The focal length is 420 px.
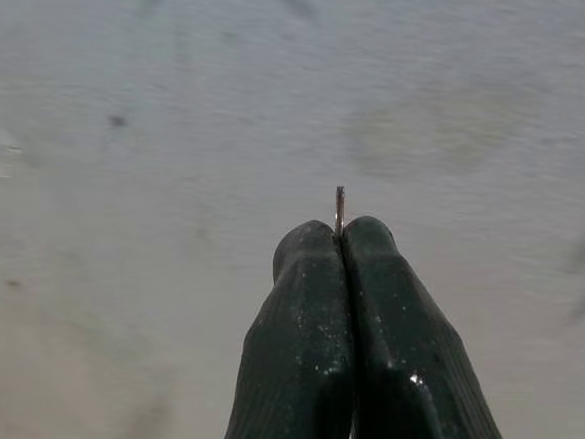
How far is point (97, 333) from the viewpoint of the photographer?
38.0cm

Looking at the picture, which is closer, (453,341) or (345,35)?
(453,341)

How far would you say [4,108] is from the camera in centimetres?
29.0

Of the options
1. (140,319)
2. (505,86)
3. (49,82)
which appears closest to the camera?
(505,86)

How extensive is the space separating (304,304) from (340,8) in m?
0.153

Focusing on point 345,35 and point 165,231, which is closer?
point 345,35

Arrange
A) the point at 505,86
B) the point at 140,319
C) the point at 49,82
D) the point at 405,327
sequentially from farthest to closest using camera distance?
the point at 140,319 > the point at 49,82 > the point at 505,86 > the point at 405,327

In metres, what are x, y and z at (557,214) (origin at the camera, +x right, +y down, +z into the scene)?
(0.115, -0.002, 0.179)

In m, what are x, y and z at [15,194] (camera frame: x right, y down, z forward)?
(-0.216, -0.020, 0.330)

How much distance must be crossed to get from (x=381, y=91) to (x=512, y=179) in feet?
0.228

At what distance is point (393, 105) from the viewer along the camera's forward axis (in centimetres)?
18.7

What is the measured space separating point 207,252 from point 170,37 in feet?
0.426

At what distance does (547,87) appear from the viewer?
6.29 inches

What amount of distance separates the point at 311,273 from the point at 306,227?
28mm

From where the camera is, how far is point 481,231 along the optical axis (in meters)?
0.196

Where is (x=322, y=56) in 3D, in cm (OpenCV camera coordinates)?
(1.4, -7.4, 18.9)

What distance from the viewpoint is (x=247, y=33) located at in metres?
0.198

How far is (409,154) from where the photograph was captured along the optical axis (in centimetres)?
19.4

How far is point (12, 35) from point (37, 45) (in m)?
0.019

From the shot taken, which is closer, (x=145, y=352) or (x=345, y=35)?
(x=345, y=35)

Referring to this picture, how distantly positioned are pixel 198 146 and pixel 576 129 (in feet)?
0.602

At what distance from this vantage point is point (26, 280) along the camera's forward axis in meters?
0.387

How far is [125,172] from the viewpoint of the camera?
10.70 inches
